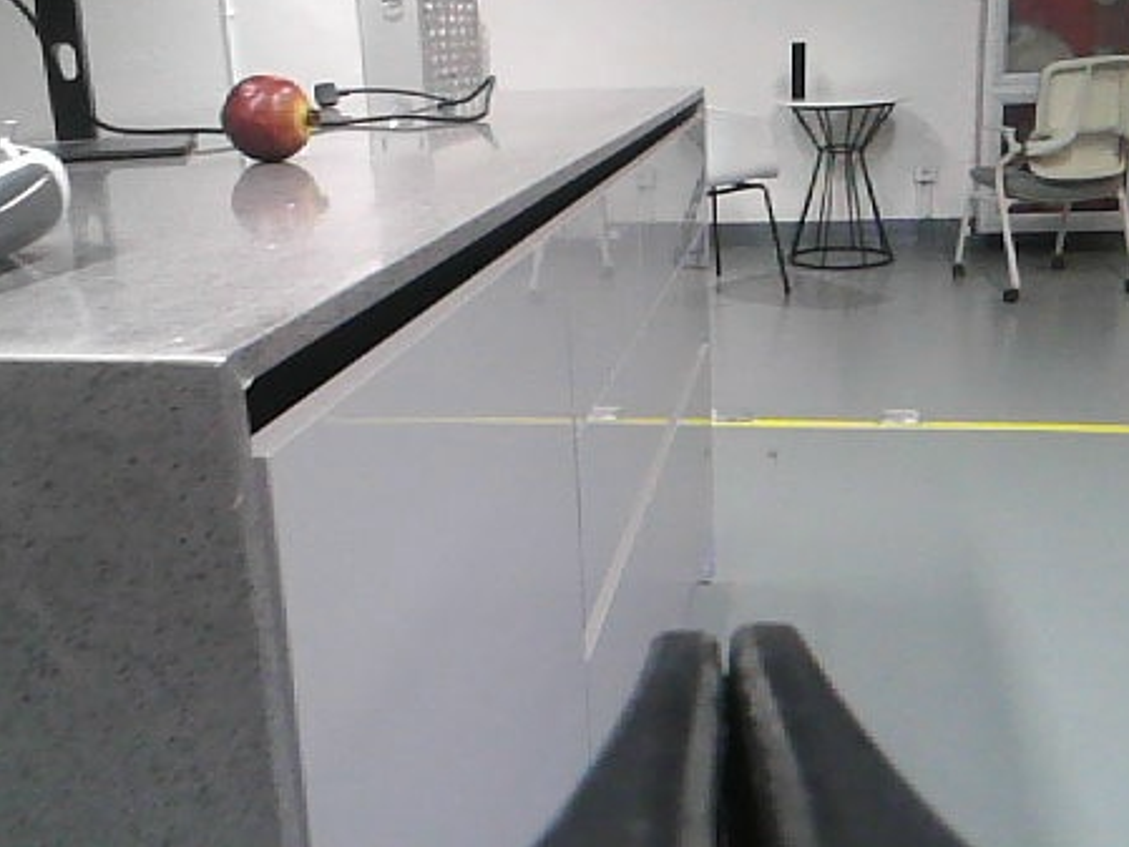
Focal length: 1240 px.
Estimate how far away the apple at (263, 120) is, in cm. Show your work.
Real span ≈ 8.2 cm
Opposite edges: (237, 147), (298, 86)
Apparent span = √((298 − 237)² + (147 − 86)²) = 86 px
Distance from the camera = focal length × real span / apparent span = 1240 × 8.2 / 86 = 118.2 cm
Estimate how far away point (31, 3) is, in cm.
136.6
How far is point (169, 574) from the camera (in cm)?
53.0
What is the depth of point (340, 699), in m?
0.613
